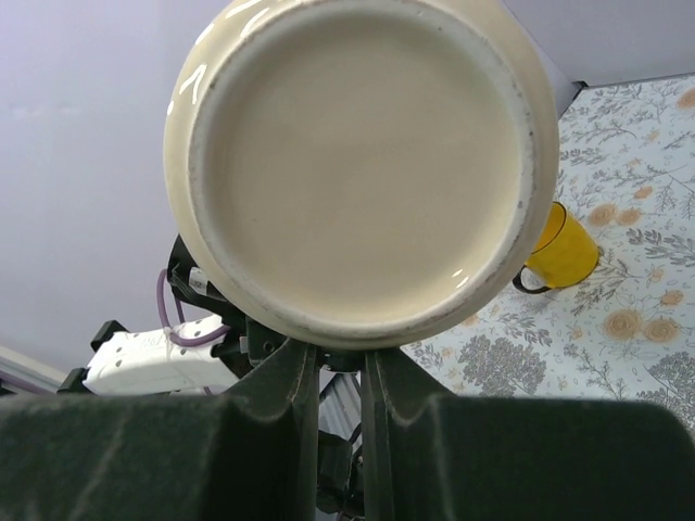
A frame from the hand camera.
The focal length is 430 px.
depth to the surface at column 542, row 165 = 8 centimetres
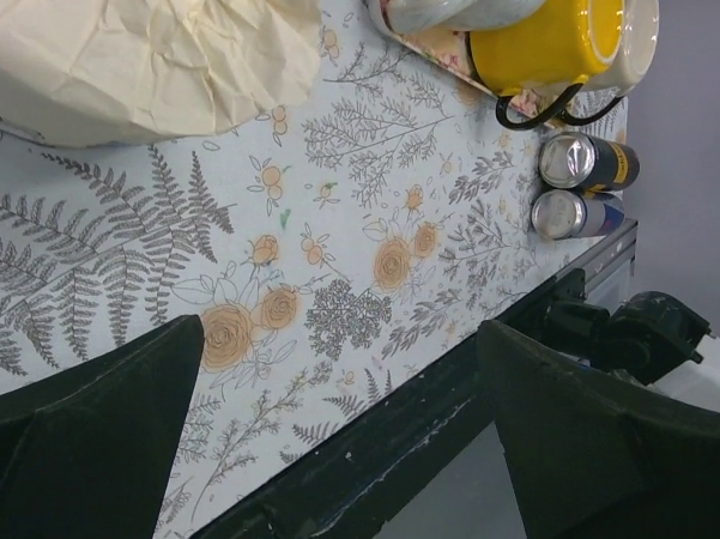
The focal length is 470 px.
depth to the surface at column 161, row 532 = 26 centimetres
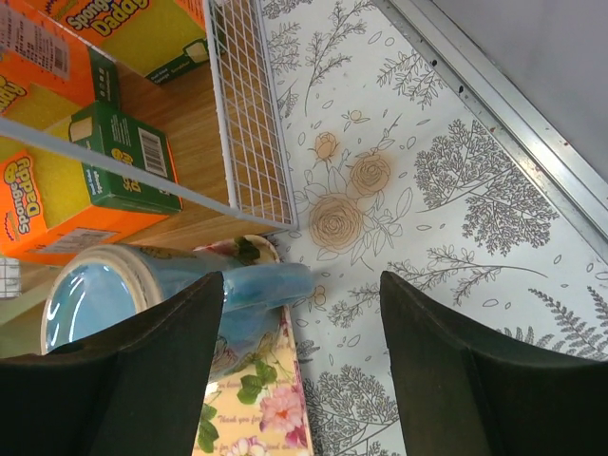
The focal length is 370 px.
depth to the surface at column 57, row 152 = 10 centimetres
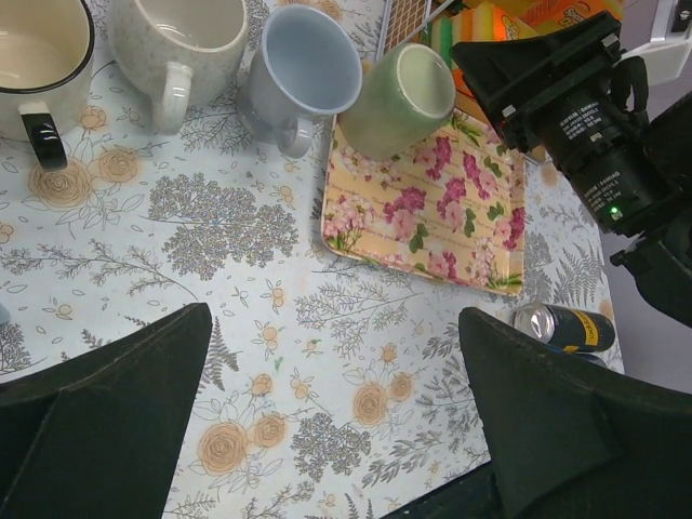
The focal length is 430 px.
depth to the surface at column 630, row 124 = 31 centimetres
